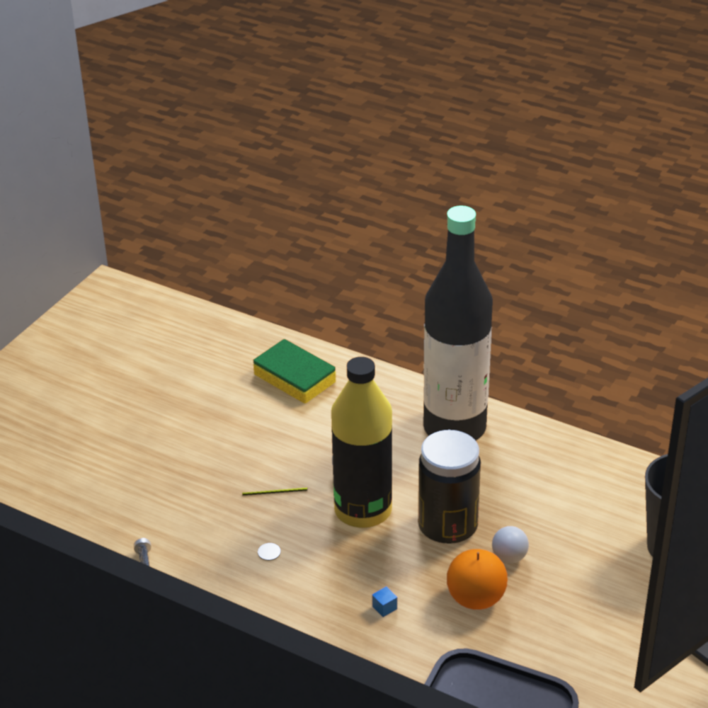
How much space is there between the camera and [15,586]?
49.38 inches

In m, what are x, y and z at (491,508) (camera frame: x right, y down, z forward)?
(0.155, 0.174, 1.776)

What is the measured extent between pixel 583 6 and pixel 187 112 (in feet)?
3.868

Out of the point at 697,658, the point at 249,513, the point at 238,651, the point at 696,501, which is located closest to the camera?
the point at 238,651

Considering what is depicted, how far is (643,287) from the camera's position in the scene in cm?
333.5

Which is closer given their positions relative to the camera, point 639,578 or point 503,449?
point 639,578

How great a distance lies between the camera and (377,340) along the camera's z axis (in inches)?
126.30

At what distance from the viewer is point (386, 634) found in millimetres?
1635

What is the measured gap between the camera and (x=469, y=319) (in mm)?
1744

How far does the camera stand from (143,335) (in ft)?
6.671

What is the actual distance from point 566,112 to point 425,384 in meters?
2.210

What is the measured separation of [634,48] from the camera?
4.160 m

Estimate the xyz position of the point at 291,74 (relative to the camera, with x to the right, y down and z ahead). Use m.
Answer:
(-0.162, -0.720, 4.079)

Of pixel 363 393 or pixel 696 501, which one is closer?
pixel 696 501

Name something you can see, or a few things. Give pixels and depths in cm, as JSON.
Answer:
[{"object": "bolt", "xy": [142, 549], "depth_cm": 171.6}, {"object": "bottle", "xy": [362, 448], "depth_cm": 168.2}]

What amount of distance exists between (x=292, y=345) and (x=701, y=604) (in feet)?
2.395

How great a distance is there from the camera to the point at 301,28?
168.42 inches

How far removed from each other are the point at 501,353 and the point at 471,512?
1.478 meters
